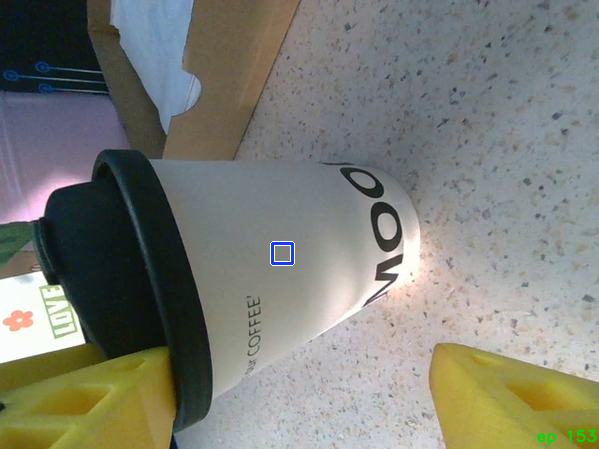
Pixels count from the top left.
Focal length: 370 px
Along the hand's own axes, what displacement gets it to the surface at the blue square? Move 0.7 centimetres to the left, 2.2 centimetres up and 1.8 centimetres forward.
